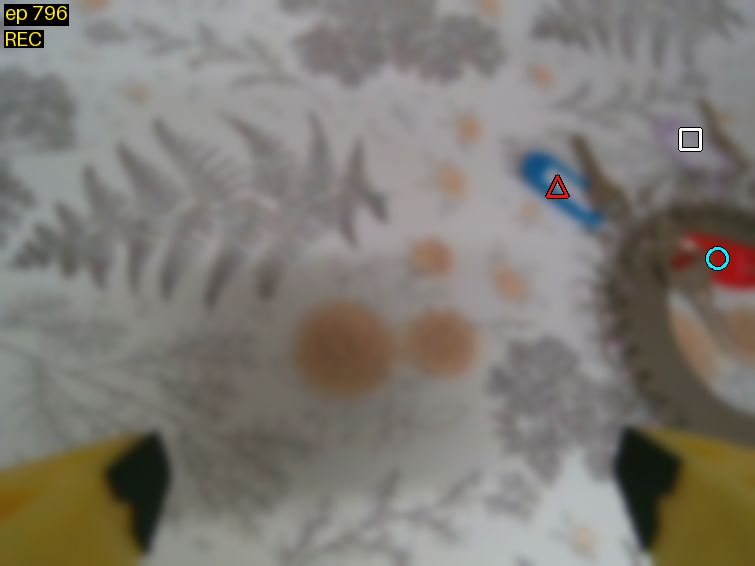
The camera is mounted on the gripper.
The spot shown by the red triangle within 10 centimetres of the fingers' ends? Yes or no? No.
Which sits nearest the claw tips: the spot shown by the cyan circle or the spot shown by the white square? The spot shown by the cyan circle.
